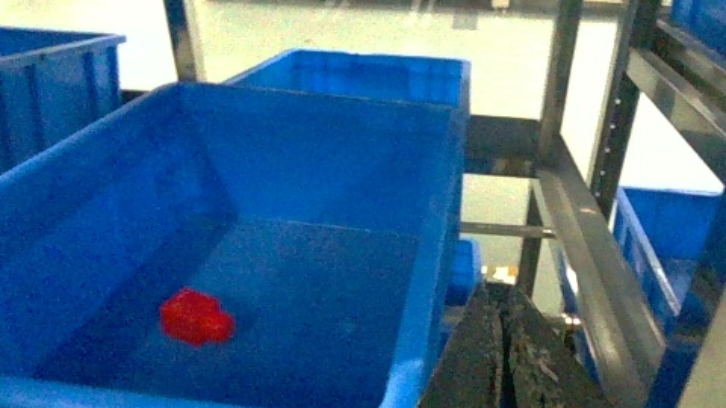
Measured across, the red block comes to 2 inches.
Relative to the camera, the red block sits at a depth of 20 inches.
